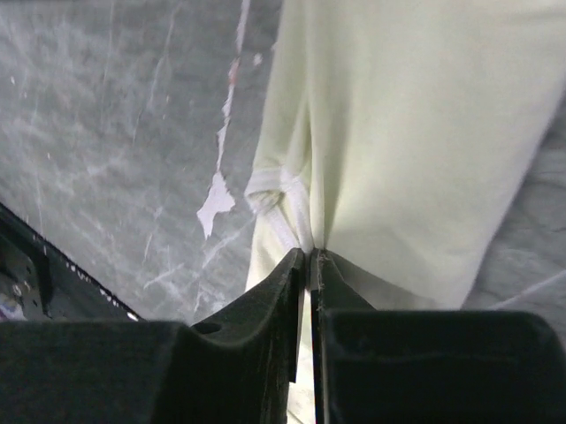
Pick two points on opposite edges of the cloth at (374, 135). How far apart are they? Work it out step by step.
Actual span ≈ 8.9 cm
Endpoints: (264, 120), (532, 158)
Span in the image = √((532 − 264)² + (158 − 120)²) = 271 px
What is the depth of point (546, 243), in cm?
11.3
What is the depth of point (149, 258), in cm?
22.2
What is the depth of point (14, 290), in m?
0.319
